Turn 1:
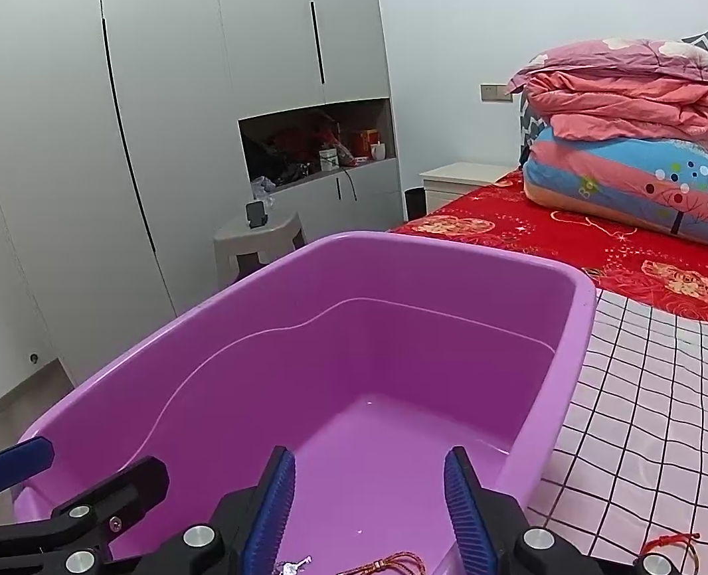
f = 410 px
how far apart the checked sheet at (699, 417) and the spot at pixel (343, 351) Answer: 43.1 centimeters
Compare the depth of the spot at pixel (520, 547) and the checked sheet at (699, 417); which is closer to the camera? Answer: the spot at pixel (520, 547)
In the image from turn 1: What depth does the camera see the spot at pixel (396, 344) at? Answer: 40.5 centimeters
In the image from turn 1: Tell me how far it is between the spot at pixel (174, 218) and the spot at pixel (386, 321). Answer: 139.1 centimeters
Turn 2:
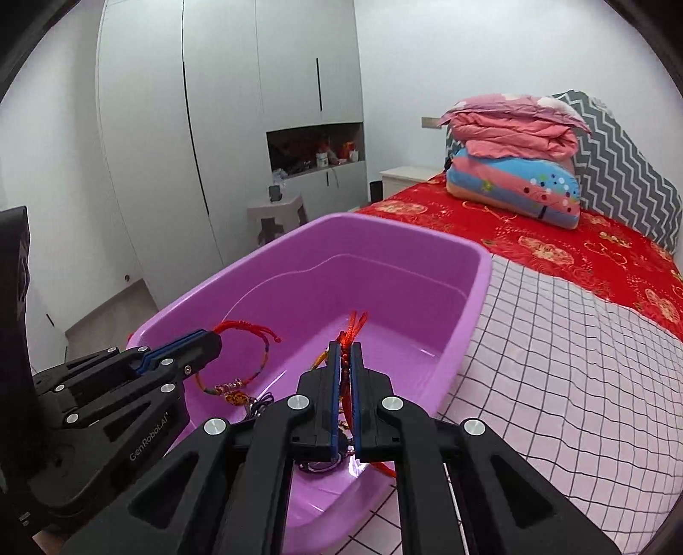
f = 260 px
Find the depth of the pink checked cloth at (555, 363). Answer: 33.7 centimeters
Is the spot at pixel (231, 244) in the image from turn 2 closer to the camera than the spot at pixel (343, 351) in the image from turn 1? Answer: no
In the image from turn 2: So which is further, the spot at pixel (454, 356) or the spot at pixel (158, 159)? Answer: the spot at pixel (158, 159)
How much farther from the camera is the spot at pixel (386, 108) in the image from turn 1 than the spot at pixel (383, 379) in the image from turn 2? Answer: 221.2 centimeters
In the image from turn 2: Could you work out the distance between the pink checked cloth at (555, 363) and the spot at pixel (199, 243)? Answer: 173.1 centimeters
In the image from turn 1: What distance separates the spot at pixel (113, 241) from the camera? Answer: 136.1 centimeters
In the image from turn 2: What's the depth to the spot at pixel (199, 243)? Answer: 143.9 centimeters
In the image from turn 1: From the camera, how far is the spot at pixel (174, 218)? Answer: 152.6 centimeters
